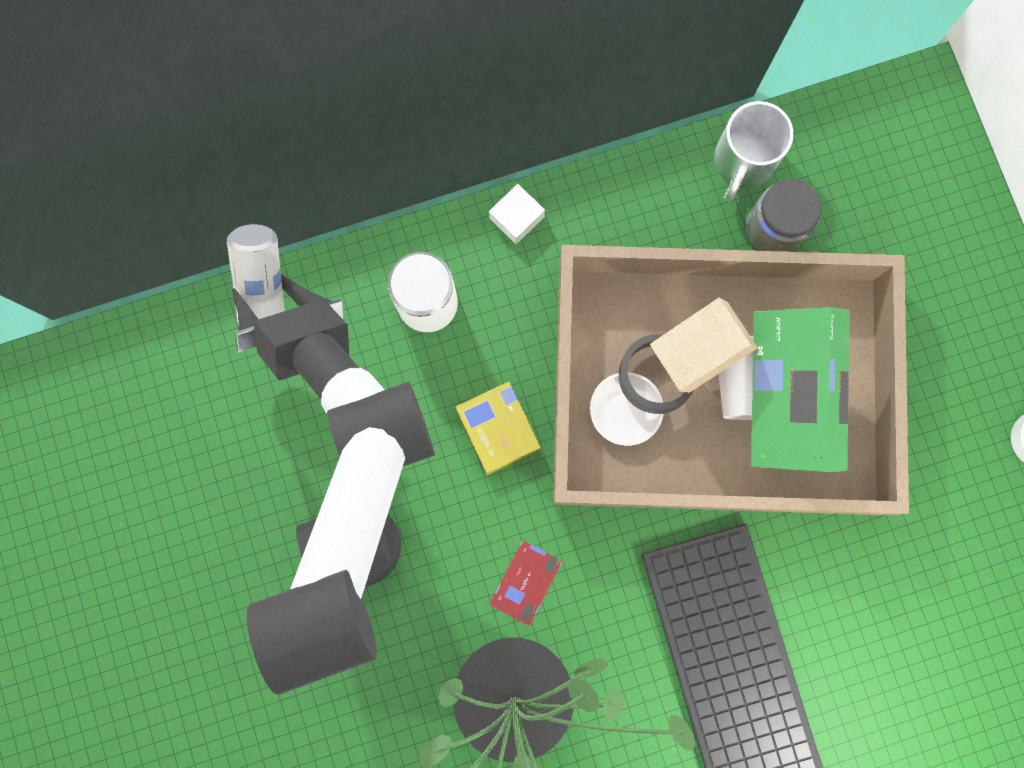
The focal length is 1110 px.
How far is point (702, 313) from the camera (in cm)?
123.3
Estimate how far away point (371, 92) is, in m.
1.644
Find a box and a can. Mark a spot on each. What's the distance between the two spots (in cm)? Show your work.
Box: pixel (498, 428), depth ≈ 131.6 cm
Can: pixel (423, 291), depth ≈ 125.4 cm
Gap across the image ≈ 17.9 cm
Depth gap = 131.6 - 125.4 = 6.2 cm
Total distance = √(gap across the image² + depth gap²) = √(17.9² + 6.2²) = 18.9 cm
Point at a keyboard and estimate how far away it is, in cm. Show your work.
Location: (730, 653)
Edge pixels: (677, 676), (784, 644)
Apparent size = √((784 - 677)² + (676 - 644)²) = 112 px
Real size ≈ 13.1 cm
Distance from the camera = focal length · real size / apparent size = 1110 · 13.1 / 112 = 129.8 cm
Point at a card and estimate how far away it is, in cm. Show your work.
Location: (525, 583)
Edge pixels: (509, 615), (542, 550)
Apparent size = √((542 - 509)² + (615 - 550)²) = 73 px
Real size ≈ 8.6 cm
Distance from the camera = focal length · real size / apparent size = 1110 · 8.6 / 73 = 130.8 cm
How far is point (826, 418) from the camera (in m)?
1.199
